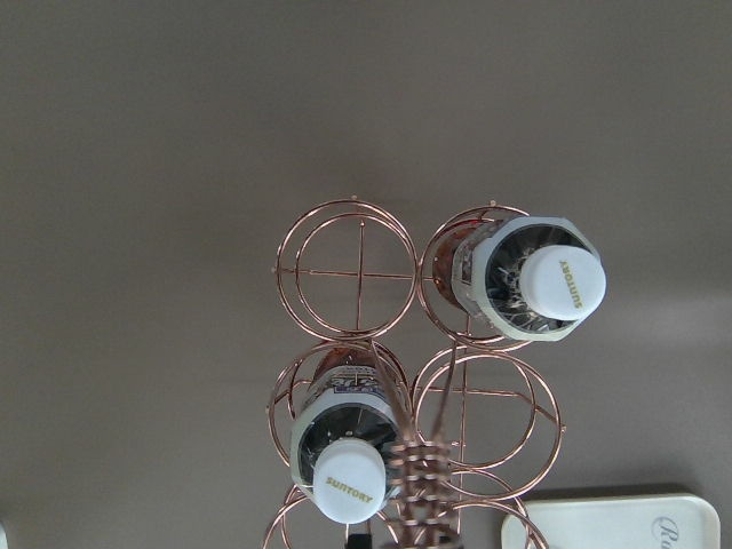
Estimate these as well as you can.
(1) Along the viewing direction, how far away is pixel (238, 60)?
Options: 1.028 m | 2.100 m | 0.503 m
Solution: 0.503 m
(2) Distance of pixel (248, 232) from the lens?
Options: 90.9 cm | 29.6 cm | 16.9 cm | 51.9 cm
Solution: 51.9 cm
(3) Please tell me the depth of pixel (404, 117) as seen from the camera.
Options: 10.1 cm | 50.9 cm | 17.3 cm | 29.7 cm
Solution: 50.9 cm
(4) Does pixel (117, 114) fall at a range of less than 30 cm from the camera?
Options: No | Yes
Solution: No
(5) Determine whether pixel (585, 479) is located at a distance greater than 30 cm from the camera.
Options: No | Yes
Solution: Yes
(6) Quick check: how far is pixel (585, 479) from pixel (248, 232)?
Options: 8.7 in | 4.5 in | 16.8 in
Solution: 16.8 in
